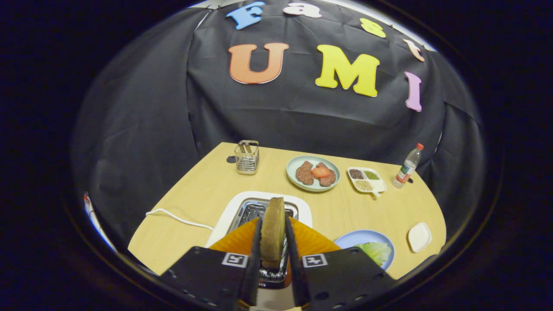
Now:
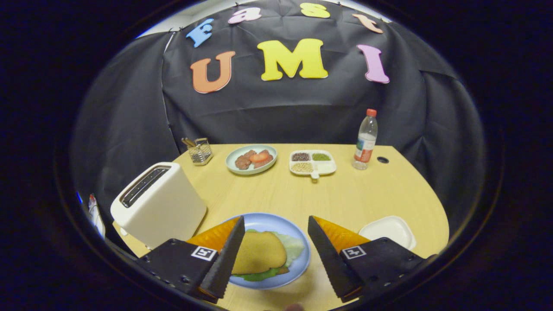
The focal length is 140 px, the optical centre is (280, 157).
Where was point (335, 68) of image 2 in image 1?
[384, 90]
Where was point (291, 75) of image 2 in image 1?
[345, 87]
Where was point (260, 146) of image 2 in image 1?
[314, 157]
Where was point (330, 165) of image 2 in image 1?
[380, 183]
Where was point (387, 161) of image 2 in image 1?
[412, 182]
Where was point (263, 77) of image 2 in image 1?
[317, 81]
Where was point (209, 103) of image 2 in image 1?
[247, 96]
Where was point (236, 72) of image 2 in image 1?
[286, 68]
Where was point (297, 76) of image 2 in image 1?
[350, 89]
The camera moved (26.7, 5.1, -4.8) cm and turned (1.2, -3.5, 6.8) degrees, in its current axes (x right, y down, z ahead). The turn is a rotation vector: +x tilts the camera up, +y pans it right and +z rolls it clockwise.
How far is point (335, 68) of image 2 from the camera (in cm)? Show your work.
Same point in image 1: (384, 90)
Lens distortion: too large to triangulate
Depth by eye ~ 55.0 cm
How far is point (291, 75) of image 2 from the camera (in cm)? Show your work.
Same point in image 1: (345, 87)
Lens distortion: too large to triangulate
Depth by eye ~ 61.5 cm
